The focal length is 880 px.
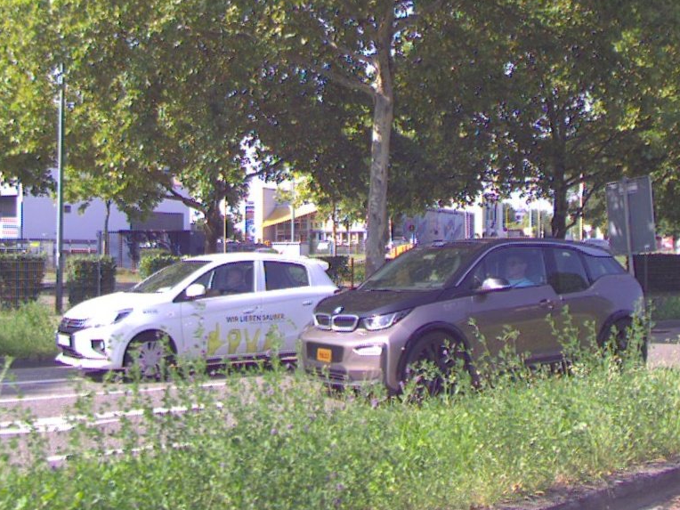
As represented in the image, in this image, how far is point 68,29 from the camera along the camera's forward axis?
16.1 m

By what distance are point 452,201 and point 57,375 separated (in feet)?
74.3

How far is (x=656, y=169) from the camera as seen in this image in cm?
2796

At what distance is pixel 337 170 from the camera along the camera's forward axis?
2507 centimetres

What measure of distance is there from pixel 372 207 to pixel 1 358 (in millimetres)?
8110

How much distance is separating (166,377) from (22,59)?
30.4 ft

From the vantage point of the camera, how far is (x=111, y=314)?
1019cm

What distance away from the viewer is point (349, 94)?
991 inches

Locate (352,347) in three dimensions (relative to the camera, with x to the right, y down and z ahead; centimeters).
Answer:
(11, 89, 885)

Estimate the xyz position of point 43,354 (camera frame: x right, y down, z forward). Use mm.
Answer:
(-4070, 1311, 11805)

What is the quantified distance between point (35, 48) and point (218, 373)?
9.10 meters

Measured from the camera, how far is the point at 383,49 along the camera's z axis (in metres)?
17.7

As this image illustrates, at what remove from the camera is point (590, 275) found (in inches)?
407

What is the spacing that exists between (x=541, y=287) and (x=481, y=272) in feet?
5.12

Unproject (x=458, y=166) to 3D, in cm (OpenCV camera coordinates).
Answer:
(413, -298, 3104)

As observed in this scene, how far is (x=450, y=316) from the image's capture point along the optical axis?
8.30 meters

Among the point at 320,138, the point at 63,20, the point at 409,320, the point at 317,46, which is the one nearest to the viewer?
the point at 409,320

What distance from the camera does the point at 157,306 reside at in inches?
402

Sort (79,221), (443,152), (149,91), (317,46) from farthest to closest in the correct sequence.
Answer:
(79,221), (443,152), (317,46), (149,91)

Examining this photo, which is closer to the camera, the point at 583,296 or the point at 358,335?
the point at 358,335

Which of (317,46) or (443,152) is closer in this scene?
(317,46)

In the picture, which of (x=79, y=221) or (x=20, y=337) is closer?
(x=20, y=337)

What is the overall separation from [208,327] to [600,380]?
5.40 meters
